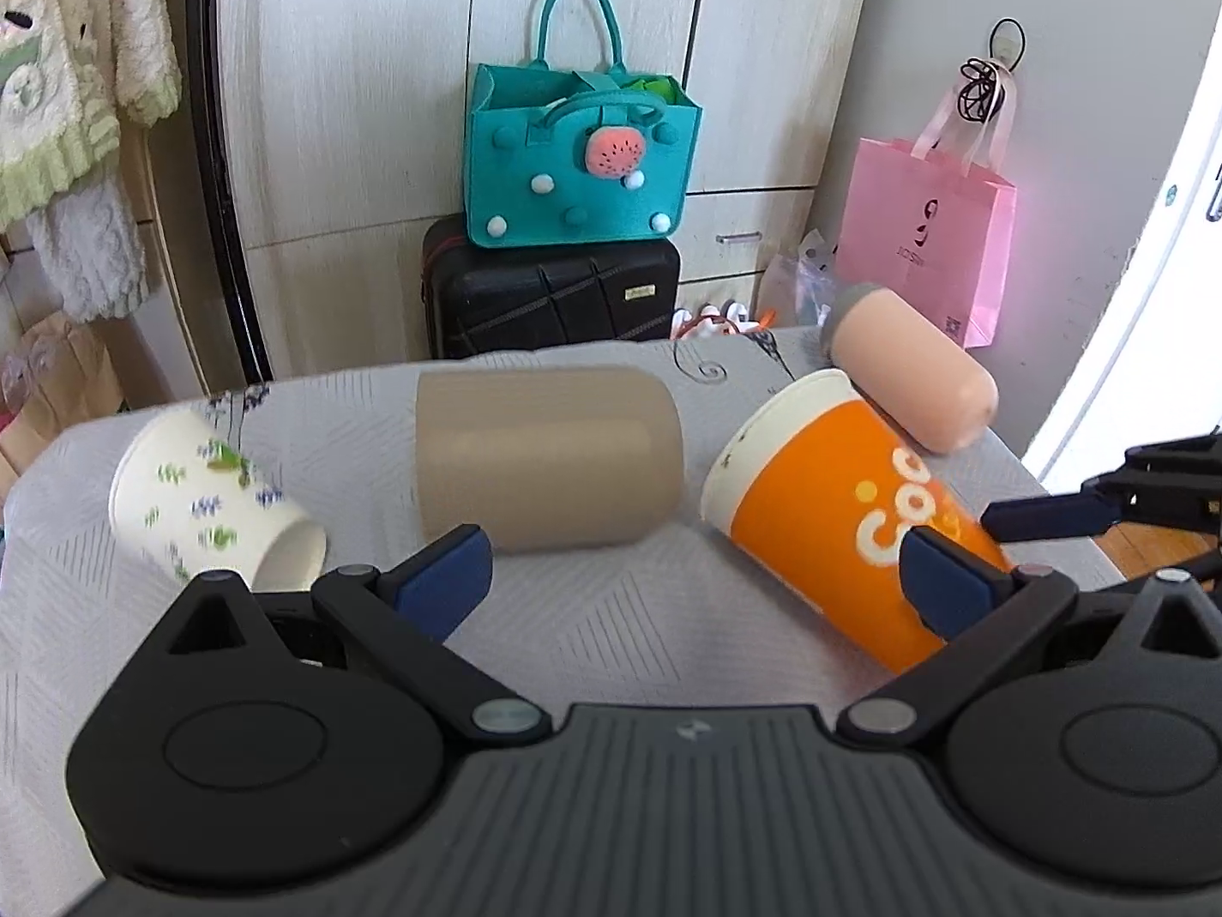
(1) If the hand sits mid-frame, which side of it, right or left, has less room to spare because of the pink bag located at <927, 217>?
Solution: Right.
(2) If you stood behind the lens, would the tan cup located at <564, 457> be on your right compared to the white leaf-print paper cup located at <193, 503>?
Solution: Yes.
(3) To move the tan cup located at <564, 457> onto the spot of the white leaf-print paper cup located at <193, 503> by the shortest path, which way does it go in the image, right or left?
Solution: Left.
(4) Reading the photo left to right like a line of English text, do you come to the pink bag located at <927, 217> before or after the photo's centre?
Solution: After.
